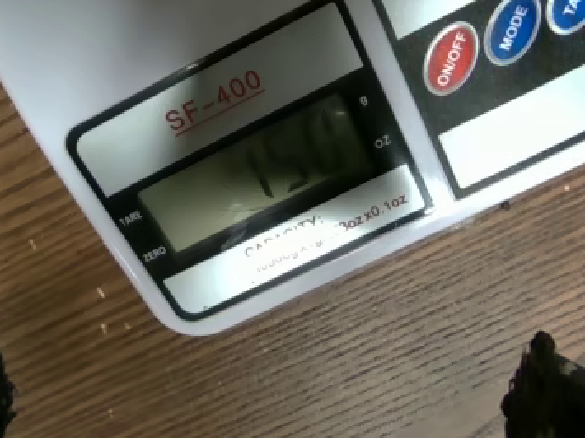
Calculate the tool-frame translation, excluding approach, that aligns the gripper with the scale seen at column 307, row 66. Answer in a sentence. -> The alignment correction needed for the scale seen at column 307, row 66 in the gripper's own frame is 0.009 m right and 0.045 m up.
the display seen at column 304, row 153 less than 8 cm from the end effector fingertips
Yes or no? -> Yes.
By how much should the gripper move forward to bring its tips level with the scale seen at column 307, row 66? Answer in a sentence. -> In the pointing direction, the distance still to close between the jaws and the scale seen at column 307, row 66 is 0.044 m.
